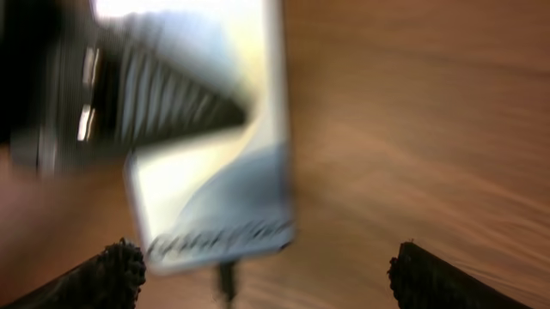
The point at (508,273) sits 24.3 cm from the camera.
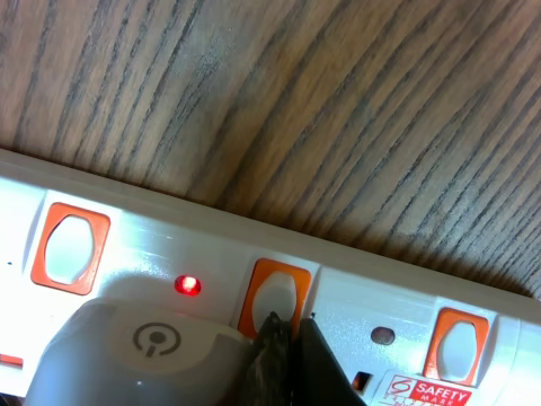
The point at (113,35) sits 10.0 cm from the camera.
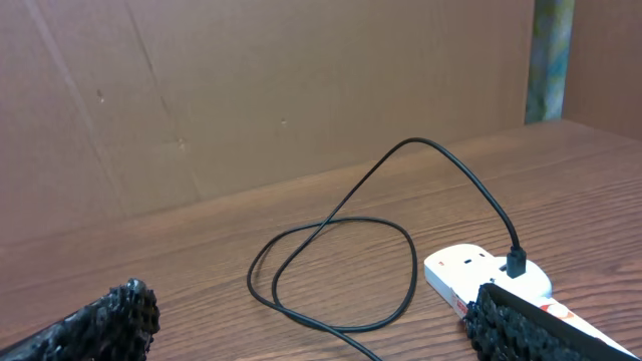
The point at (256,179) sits 64.2 cm from the camera.
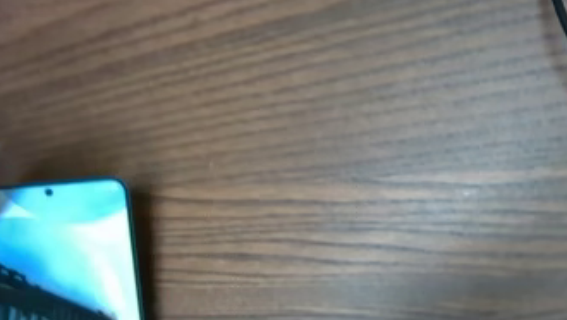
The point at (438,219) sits 28.8 cm from the camera.
